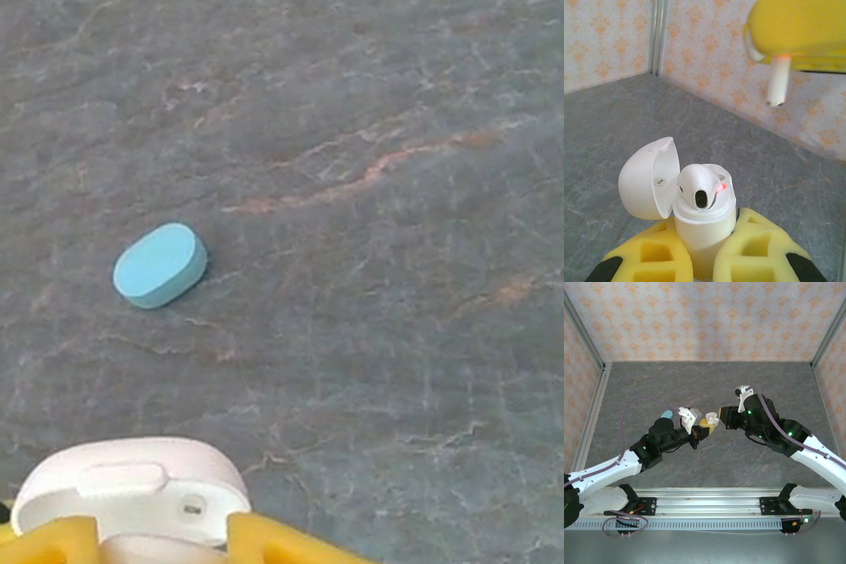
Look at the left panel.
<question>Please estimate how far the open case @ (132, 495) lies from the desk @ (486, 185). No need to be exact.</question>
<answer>The straight-line distance between the open case @ (132, 495) and the desk @ (486, 185) is 0.36 metres.</answer>
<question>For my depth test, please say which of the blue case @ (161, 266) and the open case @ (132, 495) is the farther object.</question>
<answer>From the camera's viewpoint, the farther of the blue case @ (161, 266) and the open case @ (132, 495) is the blue case.</answer>
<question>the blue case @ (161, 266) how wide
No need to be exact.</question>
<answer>Measured across, the blue case @ (161, 266) comes to 0.06 metres.</answer>
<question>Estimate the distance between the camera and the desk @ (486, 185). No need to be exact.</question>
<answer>In this image, the depth of the desk @ (486, 185) is roughly 0.44 metres.</answer>
